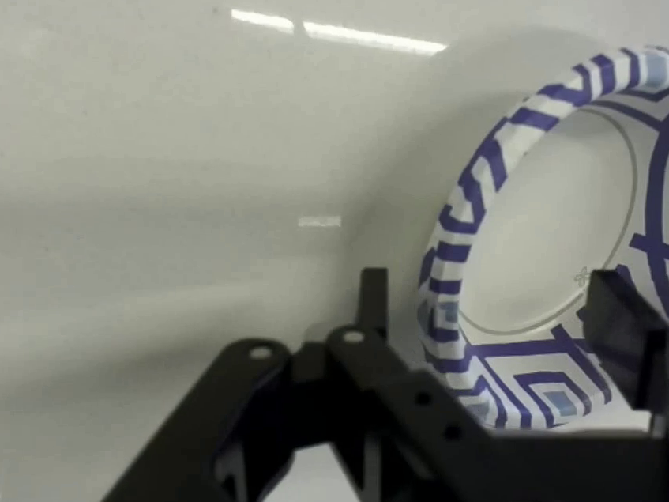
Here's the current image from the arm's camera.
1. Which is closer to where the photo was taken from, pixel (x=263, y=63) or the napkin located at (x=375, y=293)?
I don't see a napkin.
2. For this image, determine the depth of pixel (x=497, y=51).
0.193 m
